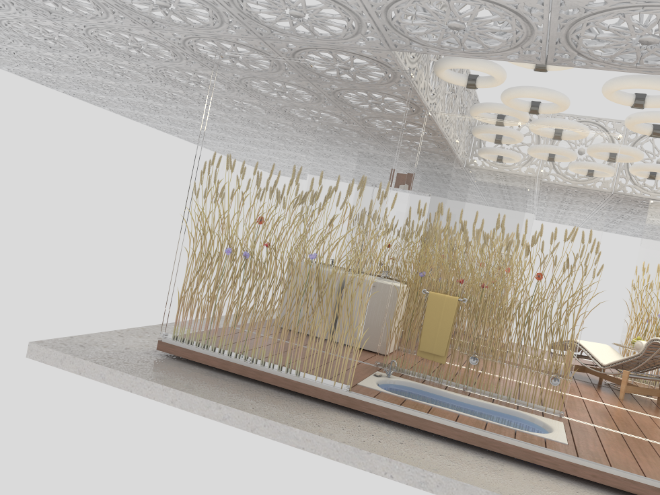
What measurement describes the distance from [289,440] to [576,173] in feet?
11.5

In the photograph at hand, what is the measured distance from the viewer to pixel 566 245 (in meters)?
5.46

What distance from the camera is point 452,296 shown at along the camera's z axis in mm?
5691

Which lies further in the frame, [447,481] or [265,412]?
[265,412]

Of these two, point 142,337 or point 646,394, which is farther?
point 646,394

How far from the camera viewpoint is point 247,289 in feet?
16.7

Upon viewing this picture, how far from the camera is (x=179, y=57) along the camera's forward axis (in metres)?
6.56

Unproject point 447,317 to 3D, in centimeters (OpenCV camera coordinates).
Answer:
(111, 67, 569)

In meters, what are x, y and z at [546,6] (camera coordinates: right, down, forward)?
(1.28, -1.43, 3.54)

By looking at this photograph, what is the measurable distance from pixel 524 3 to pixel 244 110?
2508 mm

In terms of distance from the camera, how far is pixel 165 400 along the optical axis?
14.8 feet

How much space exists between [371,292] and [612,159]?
2.80m

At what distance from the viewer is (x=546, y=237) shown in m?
5.52

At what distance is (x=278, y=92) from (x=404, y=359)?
281cm

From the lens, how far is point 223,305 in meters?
5.16

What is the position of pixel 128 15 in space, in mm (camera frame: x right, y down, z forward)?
(-1827, -2104, 5376)

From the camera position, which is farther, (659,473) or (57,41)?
(57,41)

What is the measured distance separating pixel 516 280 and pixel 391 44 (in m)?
2.45

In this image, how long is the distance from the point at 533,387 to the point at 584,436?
2.23ft

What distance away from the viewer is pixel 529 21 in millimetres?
3809

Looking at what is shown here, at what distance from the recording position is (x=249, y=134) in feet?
16.9

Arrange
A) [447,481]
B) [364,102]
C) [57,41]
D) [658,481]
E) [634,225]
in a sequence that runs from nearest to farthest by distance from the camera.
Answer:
1. [447,481]
2. [658,481]
3. [364,102]
4. [57,41]
5. [634,225]

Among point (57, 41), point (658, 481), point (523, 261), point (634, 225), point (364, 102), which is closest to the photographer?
point (658, 481)
